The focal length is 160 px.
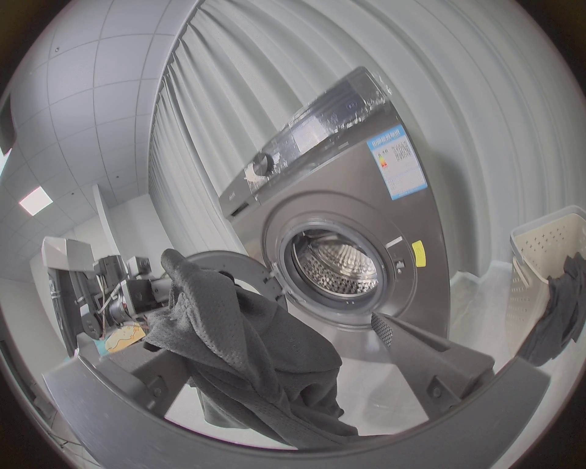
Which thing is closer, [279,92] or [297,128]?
[297,128]

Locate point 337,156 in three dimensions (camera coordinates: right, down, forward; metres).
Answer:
(0.083, -0.146, 0.274)

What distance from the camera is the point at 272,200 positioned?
0.412 metres

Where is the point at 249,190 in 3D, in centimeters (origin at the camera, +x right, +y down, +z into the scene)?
(-12.5, -12.4, 43.4)

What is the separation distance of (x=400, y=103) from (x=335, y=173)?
543 millimetres

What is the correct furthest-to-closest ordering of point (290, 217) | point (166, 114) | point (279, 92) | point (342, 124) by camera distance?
point (166, 114) → point (279, 92) → point (290, 217) → point (342, 124)

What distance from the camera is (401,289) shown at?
1.044 feet

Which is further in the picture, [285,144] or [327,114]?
[285,144]

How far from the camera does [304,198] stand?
1.196ft

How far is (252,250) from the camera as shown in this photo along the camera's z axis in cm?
58.1

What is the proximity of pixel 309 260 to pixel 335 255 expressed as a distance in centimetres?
16.4

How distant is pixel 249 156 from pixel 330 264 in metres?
0.832

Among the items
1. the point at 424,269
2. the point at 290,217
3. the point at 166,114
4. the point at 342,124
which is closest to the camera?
the point at 342,124

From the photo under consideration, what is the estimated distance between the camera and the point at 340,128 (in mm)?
240

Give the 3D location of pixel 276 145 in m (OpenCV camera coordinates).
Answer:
(-0.038, -0.204, 0.333)

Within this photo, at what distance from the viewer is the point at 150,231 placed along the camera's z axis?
119.12 inches

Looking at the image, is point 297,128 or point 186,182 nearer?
point 297,128

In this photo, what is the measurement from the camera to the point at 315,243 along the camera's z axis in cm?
77.9

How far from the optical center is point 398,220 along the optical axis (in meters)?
0.265

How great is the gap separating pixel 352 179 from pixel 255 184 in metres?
0.254

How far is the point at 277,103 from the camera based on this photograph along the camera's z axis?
2.292 ft

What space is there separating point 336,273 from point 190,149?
1589 mm

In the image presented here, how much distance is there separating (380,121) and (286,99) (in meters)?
0.745
